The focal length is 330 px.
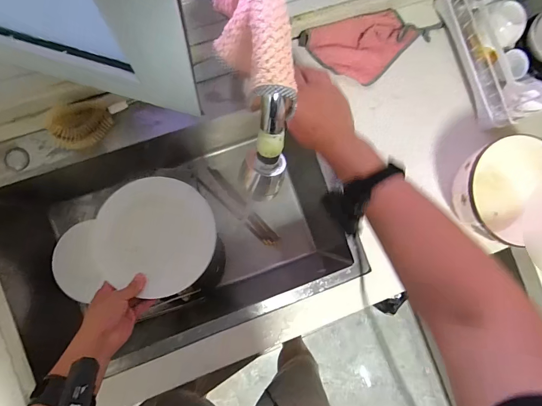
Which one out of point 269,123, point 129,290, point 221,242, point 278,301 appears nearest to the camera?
point 269,123

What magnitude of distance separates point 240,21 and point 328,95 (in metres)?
0.194

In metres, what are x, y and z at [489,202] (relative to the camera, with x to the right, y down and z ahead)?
(0.459, -0.001, 0.701)

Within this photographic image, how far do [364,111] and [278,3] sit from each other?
426 mm

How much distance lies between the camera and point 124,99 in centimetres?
57.9

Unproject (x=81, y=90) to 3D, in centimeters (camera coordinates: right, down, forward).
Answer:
(-31.3, -18.6, 53.8)

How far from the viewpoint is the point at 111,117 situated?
0.583 m

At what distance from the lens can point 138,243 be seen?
0.580 metres

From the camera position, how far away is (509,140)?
653 mm

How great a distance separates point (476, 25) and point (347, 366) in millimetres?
1306

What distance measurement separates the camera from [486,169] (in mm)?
697

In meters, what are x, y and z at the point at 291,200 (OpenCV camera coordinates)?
(0.050, -0.006, 0.812)

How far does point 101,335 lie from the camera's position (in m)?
0.480

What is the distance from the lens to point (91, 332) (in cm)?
47.8

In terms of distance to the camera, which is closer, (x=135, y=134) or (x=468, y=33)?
(x=135, y=134)

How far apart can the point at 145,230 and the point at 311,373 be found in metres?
0.551

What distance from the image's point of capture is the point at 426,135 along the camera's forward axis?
672 millimetres

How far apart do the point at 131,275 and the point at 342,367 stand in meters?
1.152

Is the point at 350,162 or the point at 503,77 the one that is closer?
the point at 350,162

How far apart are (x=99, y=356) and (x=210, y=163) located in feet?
1.538

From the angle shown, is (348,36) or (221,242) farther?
(221,242)

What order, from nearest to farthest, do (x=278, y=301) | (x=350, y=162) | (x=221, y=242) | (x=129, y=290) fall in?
(x=350, y=162) → (x=129, y=290) → (x=278, y=301) → (x=221, y=242)

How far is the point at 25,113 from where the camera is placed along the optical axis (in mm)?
553
